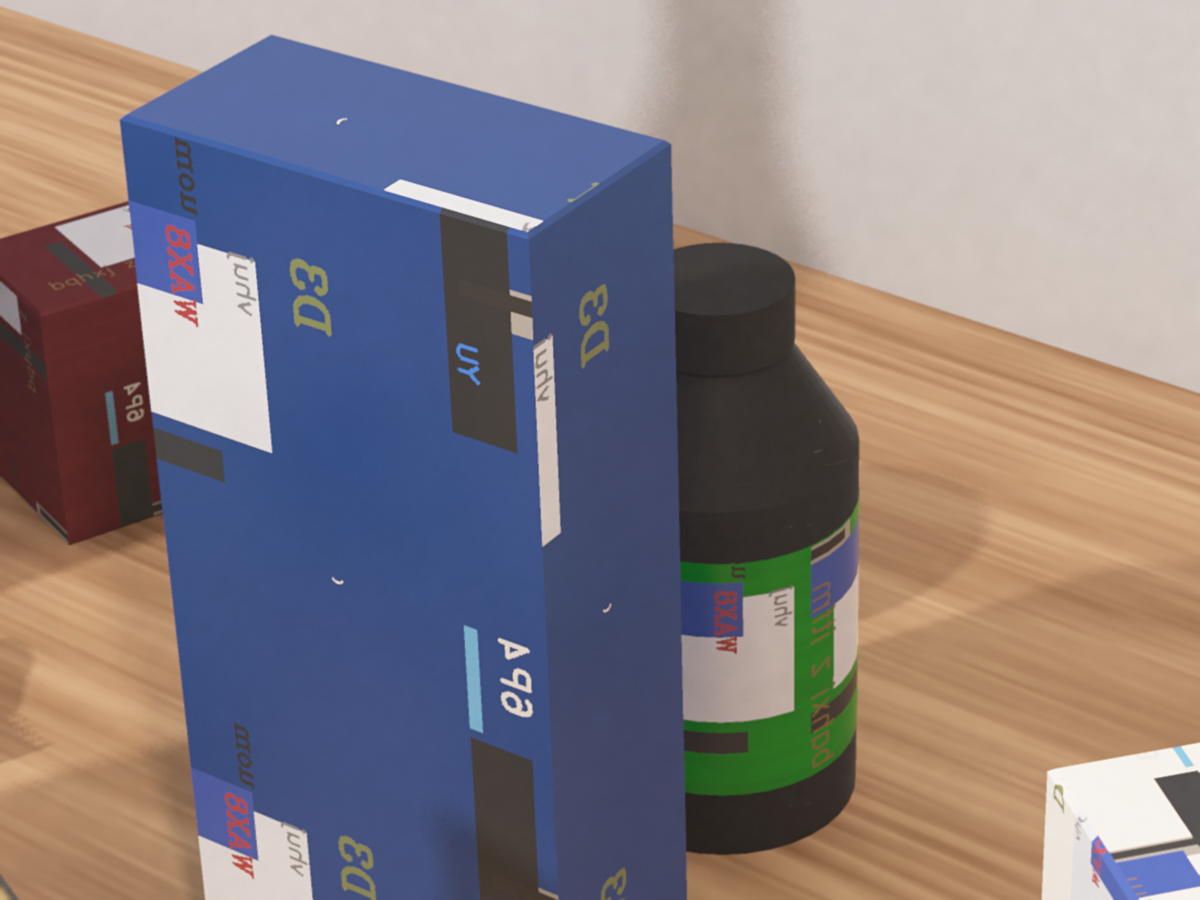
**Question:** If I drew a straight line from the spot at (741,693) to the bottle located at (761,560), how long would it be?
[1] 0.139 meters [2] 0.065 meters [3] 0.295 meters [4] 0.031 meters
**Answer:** 4

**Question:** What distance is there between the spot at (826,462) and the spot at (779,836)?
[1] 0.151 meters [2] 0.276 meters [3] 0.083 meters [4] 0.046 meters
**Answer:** 3

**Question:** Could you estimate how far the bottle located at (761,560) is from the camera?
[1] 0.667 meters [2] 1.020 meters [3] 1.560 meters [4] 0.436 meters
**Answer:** 1

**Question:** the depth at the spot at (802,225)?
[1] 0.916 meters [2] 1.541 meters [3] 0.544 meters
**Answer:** 1

